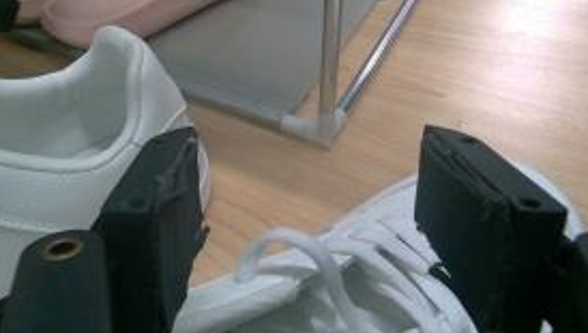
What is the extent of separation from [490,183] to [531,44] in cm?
34.0

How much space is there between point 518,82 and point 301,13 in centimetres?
18.0

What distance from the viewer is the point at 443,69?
1.143ft

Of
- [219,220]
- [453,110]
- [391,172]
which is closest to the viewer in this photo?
[219,220]

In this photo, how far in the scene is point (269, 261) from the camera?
135 millimetres

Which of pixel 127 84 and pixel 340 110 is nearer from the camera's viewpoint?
pixel 127 84

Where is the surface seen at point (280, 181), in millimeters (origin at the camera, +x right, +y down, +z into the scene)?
(-9, 9, 279)

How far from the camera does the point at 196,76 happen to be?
0.343 m

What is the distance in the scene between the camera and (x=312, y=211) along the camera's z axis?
26.6 centimetres

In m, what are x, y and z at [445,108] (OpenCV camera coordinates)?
(0.103, -0.040, 0.322)

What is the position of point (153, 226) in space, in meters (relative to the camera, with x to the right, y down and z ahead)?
(-0.022, 0.009, 0.072)

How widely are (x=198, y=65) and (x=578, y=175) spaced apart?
10.38 inches

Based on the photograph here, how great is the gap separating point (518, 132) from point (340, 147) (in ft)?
0.379

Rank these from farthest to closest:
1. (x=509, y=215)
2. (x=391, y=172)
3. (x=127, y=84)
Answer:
(x=391, y=172), (x=127, y=84), (x=509, y=215)

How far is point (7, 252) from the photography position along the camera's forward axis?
17.7 centimetres

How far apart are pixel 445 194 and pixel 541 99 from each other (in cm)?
27.8

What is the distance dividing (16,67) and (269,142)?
22.5cm

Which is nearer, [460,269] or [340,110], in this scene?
[460,269]

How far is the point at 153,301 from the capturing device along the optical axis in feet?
0.246

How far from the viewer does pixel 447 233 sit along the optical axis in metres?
0.092

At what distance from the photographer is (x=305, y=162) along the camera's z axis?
0.290 metres

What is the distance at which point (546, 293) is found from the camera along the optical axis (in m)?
0.077

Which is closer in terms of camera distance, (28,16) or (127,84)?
(127,84)
